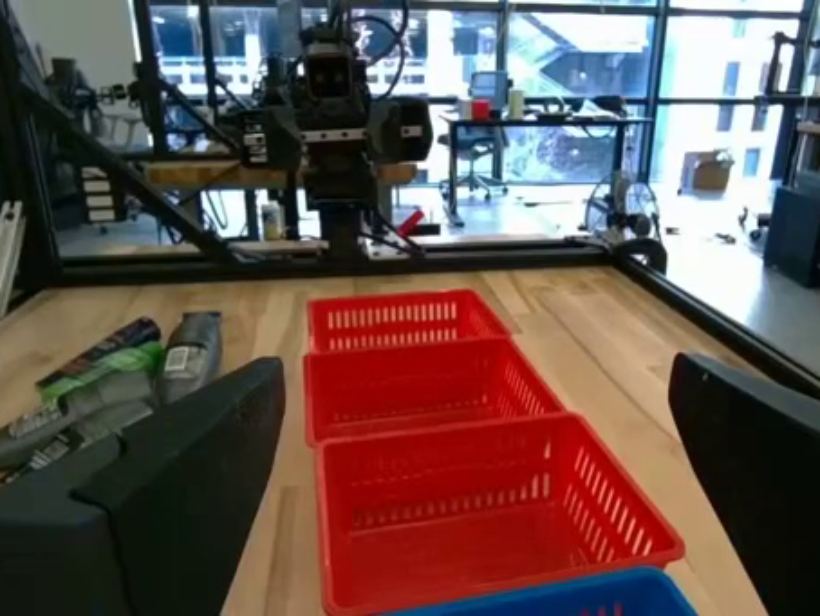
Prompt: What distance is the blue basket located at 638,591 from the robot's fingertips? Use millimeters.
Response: Estimated at 171 mm.

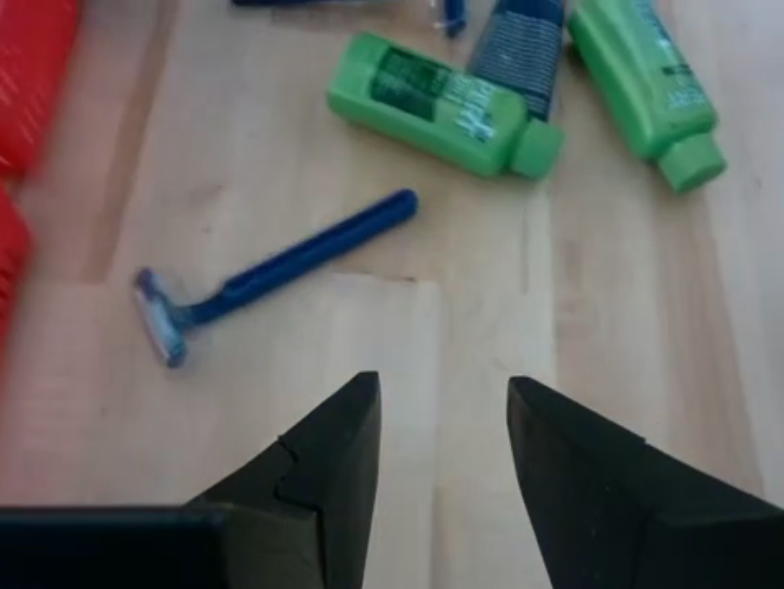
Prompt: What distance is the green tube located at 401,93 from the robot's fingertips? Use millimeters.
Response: Estimated at 149 mm.

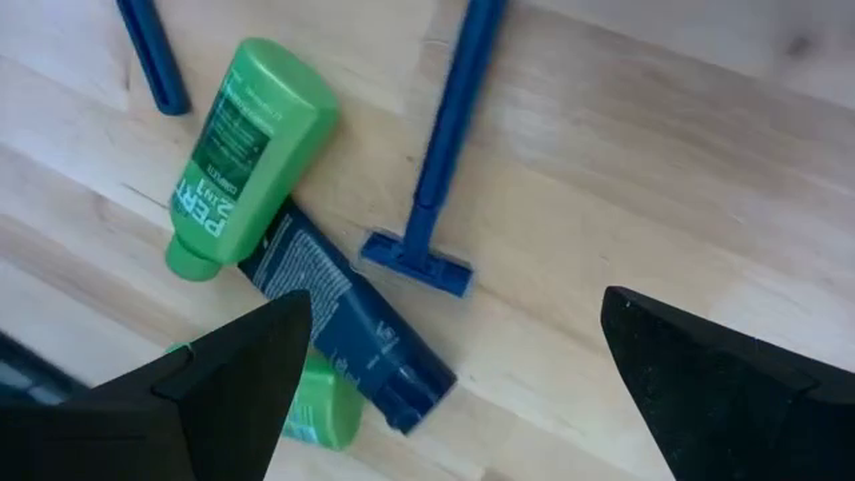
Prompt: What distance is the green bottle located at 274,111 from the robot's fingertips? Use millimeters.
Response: Estimated at 84 mm.

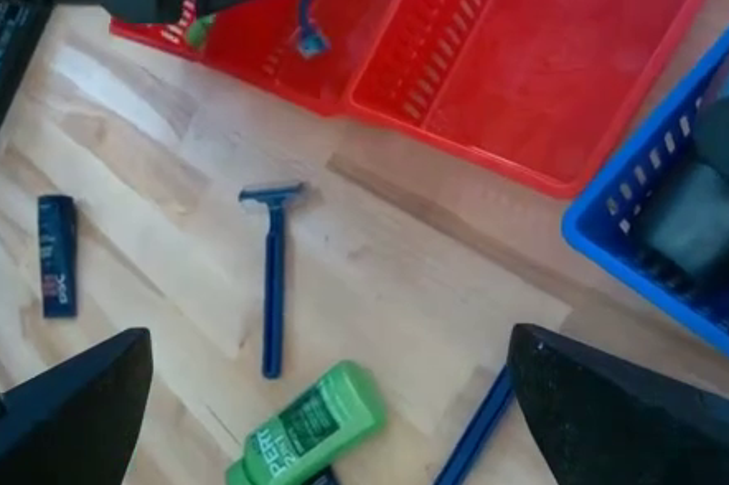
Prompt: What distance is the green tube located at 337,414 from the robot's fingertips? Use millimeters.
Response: Estimated at 159 mm.

